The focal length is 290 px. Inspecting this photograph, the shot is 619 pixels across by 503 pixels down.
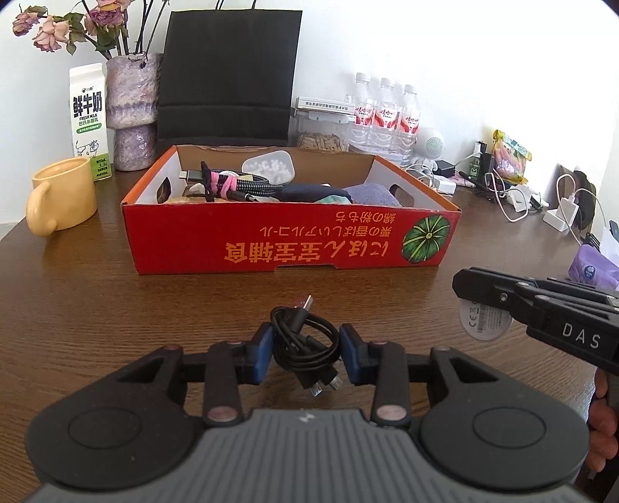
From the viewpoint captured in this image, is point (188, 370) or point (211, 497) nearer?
point (211, 497)

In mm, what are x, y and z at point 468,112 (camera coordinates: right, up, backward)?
(456, 416, -651)

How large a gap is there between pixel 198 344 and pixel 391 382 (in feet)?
0.508

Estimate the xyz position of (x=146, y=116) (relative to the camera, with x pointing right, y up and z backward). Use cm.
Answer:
(-30.7, 27.2, -44.1)

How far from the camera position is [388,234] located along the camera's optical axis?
0.270m

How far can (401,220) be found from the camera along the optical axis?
264 mm

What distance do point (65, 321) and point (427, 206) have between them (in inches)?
15.74

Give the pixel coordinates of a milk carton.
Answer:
(89, 120)

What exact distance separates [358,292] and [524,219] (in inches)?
23.40

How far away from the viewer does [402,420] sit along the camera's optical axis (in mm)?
56

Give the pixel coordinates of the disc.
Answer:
[484, 321]

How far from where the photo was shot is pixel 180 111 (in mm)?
455

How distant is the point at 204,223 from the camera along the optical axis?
8.72 inches

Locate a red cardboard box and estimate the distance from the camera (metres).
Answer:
(290,248), 0.256 metres

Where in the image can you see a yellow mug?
[62,194]

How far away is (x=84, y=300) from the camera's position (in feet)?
0.646

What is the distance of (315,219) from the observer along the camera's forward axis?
24.2 centimetres

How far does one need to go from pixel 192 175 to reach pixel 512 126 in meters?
0.958

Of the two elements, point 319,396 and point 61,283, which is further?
point 61,283

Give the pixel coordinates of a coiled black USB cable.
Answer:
(306, 341)

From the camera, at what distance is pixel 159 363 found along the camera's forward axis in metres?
0.084

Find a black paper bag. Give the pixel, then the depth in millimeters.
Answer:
[228,74], 438 millimeters

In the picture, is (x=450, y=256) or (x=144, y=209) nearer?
(x=144, y=209)
